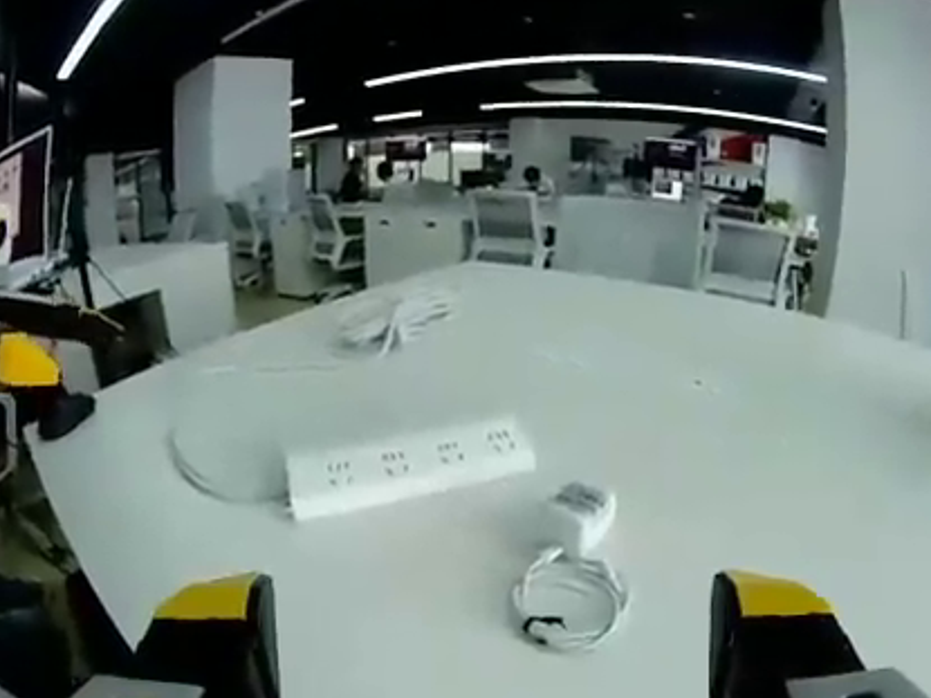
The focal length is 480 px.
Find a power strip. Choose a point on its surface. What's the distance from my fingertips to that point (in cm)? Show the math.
Where the fingertips would meet: at (533, 574), depth ~ 12.8 cm
Power strip: at (431, 461), depth ~ 36.7 cm
Ahead = object depth - fingertip depth = 36.7 - 12.8 = 23.9 cm
Right of the fingertips ~ -6.0 cm
Down from the fingertips ~ 0.8 cm
Straight-line distance = sqrt(ahead**2 + right**2 + down**2) = sqrt(23.9**2 + (-6.0)**2 + 0.8**2) = 24.7 cm
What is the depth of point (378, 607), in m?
0.261
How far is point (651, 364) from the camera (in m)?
0.622
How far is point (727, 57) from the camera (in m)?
3.429
